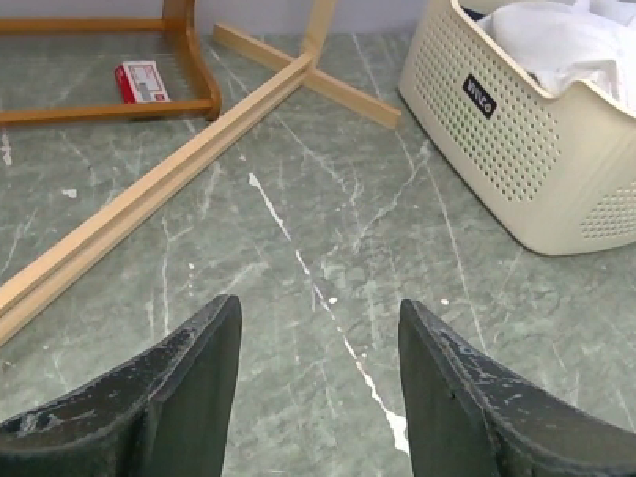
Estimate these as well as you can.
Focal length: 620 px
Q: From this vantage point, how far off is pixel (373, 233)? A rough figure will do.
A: 63 centimeters
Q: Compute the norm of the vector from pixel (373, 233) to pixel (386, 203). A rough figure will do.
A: 5 centimeters
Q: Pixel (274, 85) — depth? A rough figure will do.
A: 71 centimeters
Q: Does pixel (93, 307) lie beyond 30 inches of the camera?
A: no
